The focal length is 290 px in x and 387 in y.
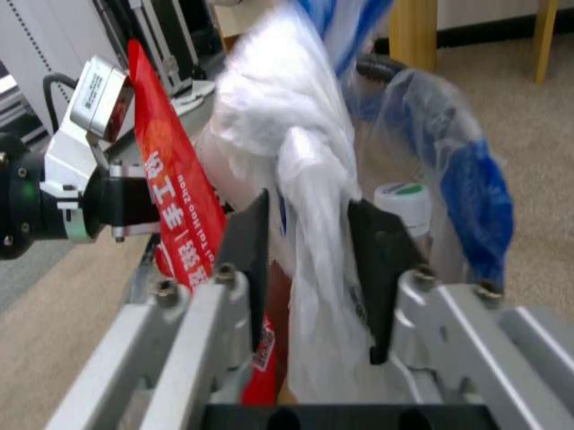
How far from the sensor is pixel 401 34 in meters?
0.71

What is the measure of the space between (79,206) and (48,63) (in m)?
1.42

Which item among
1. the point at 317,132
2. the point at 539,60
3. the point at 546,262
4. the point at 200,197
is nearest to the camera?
the point at 317,132

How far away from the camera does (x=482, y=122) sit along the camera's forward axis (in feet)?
2.44

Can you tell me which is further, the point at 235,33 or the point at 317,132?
the point at 235,33

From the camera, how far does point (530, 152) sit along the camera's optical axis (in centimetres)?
62.4

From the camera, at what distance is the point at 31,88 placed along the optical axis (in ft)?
4.77

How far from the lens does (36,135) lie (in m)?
2.31

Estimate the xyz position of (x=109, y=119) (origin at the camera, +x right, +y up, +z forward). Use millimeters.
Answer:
(-132, 55, 214)

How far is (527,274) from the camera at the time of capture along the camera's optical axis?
46.6 cm

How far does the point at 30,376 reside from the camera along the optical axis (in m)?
0.68

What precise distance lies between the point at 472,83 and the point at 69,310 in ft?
4.11

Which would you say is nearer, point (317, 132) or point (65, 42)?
point (317, 132)

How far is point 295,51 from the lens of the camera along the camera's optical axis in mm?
116

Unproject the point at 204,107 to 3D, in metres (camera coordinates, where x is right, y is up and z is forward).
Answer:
(-0.431, 0.430, 1.516)

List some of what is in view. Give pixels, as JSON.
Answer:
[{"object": "white-and-blue plastic wad", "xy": [317, 180]}]

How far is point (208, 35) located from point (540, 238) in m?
2.17

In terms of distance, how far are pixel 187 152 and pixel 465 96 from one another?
0.90 m
